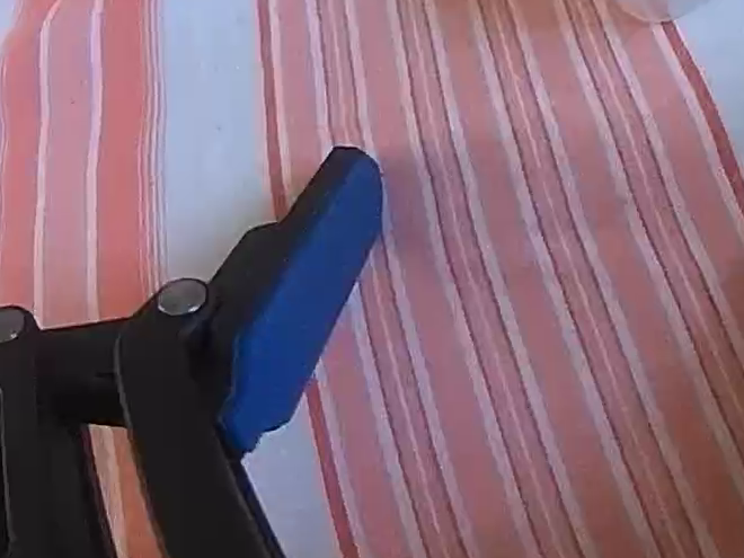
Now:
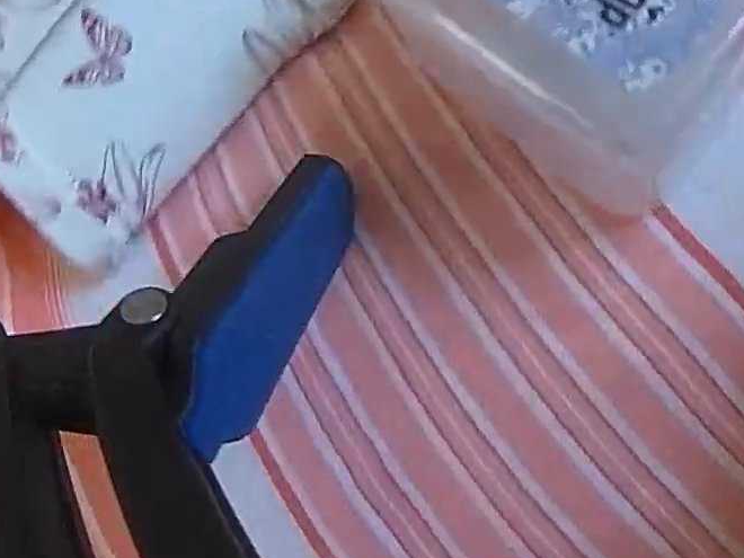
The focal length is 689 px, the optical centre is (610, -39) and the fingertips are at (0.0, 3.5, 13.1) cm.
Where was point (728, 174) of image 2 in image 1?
[737, 17]
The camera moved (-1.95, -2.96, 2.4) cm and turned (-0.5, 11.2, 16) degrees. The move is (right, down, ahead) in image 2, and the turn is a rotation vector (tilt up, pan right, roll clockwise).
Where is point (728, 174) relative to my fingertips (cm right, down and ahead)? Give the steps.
Same point in image 1: (737, 17)
Lens distortion: small
With the camera's turn undone = (737, 17) rotated by (0.5, -11.2, -16) degrees = (612, -8)
Parallax in y = -8 − 174 = -182 px
Pixels from centre = -8 − (-39) = 31 px
Depth = (focal length × move down − pixels from centre × move ahead) / parallax = (689 × (-2.96) − 31 × 2.4) / (-182) = (-2039.44 − 74.4) / (-182) = -2113.84 / (-182) = 11.6 cm
Right of the camera ≈ 2.1 cm
Down from the camera ≈ 3.7 cm
From the fingertips = (right, down, depth) − fingertips = (2.1, 3.7, 11.6) − (0.0, 3.5, 13.1) = (2.1, 0.2, -1.5) cm
Between the fingers? maybe
